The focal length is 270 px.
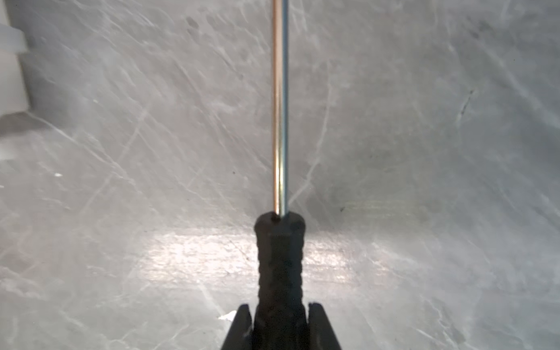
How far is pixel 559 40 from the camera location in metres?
0.133

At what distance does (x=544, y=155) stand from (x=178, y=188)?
0.200 meters

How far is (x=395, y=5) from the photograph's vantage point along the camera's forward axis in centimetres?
13.5

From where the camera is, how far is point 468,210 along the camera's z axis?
14.8 cm

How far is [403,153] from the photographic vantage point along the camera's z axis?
0.147 meters

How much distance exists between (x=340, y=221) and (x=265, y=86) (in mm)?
82

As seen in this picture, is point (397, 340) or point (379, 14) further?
point (397, 340)

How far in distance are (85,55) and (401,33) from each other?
0.561 ft

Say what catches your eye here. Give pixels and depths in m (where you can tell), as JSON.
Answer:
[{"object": "grey marbled bench", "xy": [489, 138], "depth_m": 0.142}, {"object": "black handle", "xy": [279, 260]}, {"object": "bright shaft", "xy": [279, 75]}, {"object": "screwdriver", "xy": [279, 180]}]

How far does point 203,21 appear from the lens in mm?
143

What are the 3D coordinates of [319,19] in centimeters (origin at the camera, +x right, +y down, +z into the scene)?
(2.1, -7.7, 13.9)

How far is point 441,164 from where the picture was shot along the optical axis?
14.6 cm

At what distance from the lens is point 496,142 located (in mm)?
142

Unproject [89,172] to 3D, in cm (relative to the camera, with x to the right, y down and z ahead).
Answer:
(-11.1, -0.1, 16.0)

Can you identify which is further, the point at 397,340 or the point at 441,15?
the point at 397,340

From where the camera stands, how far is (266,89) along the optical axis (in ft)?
0.480
